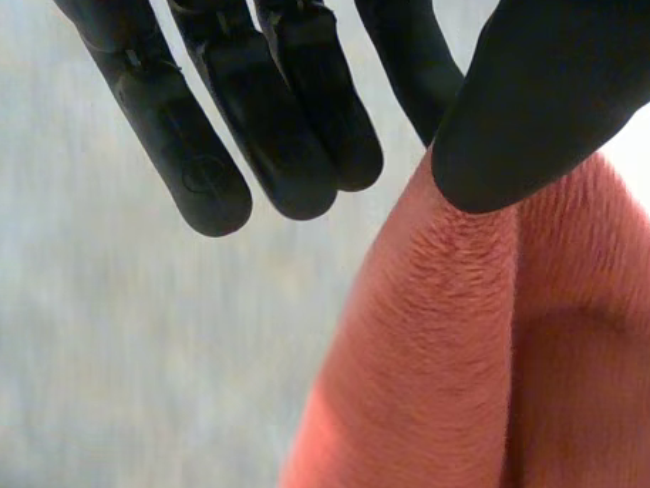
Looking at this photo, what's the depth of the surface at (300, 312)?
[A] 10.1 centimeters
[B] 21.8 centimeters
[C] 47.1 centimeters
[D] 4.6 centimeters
[C]
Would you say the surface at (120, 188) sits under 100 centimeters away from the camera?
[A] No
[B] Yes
[B]
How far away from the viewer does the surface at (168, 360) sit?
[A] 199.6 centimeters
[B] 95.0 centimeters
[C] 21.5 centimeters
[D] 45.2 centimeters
[D]
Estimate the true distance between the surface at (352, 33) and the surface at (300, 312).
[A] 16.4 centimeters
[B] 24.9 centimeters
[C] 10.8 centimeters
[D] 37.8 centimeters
[B]
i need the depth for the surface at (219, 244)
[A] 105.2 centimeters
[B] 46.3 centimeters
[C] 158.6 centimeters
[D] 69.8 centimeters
[B]
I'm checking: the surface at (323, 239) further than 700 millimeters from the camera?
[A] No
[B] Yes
[A]
